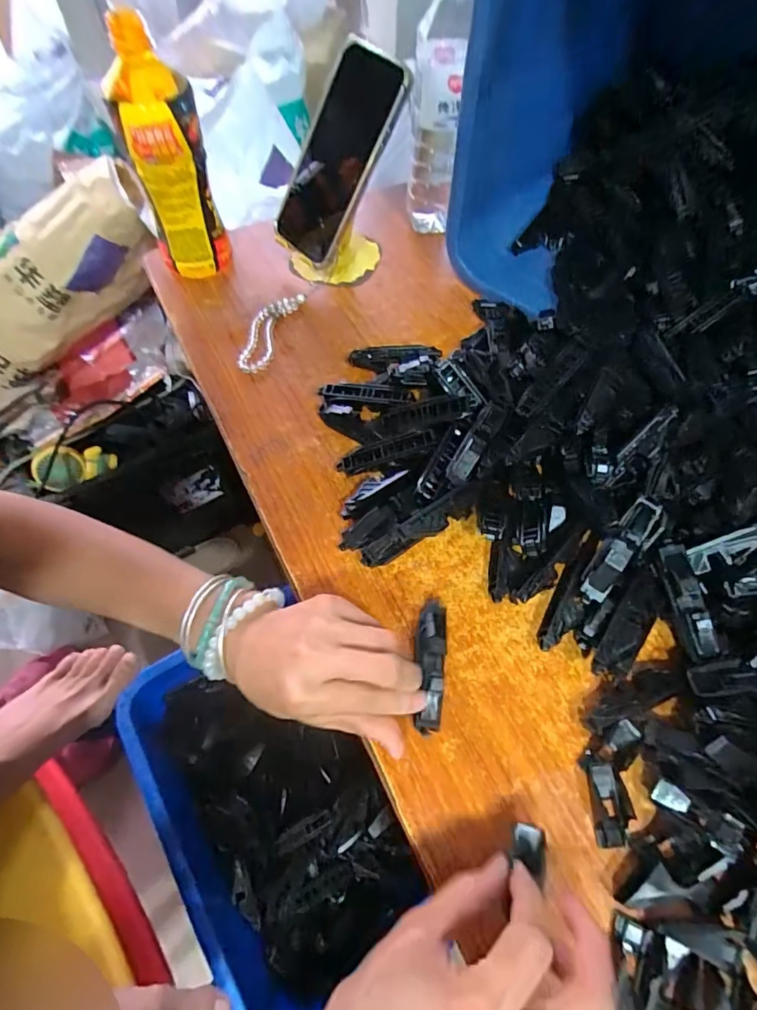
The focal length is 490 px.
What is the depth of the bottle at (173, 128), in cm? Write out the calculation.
Endpoints: (115, 6), (214, 276)
Real size: about 26.2 cm
Size in pixels = sqrt((214 - 115)^2 + (276 - 6)^2) = 288 px
Distance = focal length * real size / size in pixels = 490 * 26.2 / 288 = 44.6 cm
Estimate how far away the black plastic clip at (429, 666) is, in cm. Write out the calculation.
Endpoints: (430, 598), (429, 734)
Real size: about 8.4 cm
Size in pixels = sqrt((430 - 429)^2 + (734 - 598)^2) = 136 px
Distance = focal length * real size / size in pixels = 490 * 8.4 / 136 = 30.3 cm
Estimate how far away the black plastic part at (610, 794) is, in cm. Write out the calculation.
Endpoints: (590, 752), (611, 849)
Real size: about 5.6 cm
Size in pixels = sqrt((611 - 590)^2 + (849 - 752)^2) = 99 px
Distance = focal length * real size / size in pixels = 490 * 5.6 / 99 = 27.7 cm
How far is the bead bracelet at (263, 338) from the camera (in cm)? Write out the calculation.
Endpoints: (297, 293), (250, 374)
Real size: about 8.9 cm
Size in pixels = sqrt((297 - 250)^2 + (374 - 293)^2) = 94 px
Distance = focal length * real size / size in pixels = 490 * 8.9 / 94 = 46.4 cm
